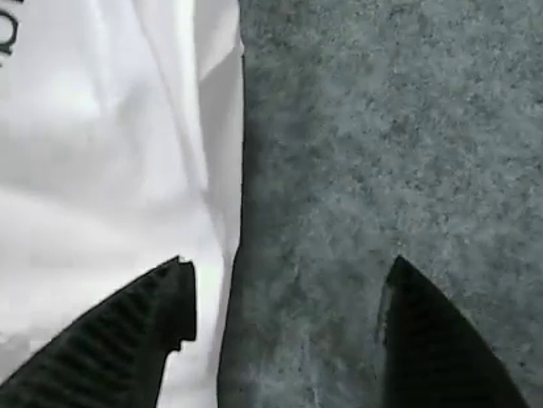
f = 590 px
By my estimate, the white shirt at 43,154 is 0.157 m from the camera.
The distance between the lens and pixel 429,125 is 0.179 m.
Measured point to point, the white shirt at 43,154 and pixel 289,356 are 0.089 m apart.
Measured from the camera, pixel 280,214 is 0.178 m away.
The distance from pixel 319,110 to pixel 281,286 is 0.054 m.
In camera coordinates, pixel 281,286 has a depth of 0.175 m.
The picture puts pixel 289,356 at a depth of 0.173 m.
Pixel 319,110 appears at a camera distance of 0.182 m.
